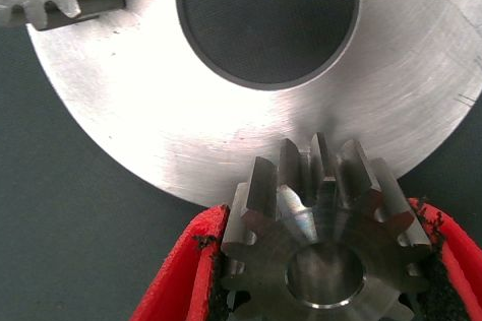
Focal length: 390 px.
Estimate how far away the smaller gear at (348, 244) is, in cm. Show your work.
Actual size ≈ 4.1 cm
Edges: (225, 234), (429, 252)
Size in pixels = √((429 - 225)² + (252 - 234)²) = 205 px
Depth = focal length · actual size / size in pixels = 390 · 4.1 / 205 = 7.8 cm
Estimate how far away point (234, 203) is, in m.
0.09
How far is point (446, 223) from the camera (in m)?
0.08
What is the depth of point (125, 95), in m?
0.12
